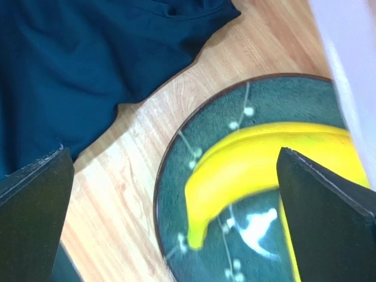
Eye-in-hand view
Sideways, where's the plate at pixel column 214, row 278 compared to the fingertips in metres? 0.032 m to the right
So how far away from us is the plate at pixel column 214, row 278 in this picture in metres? 0.302 m
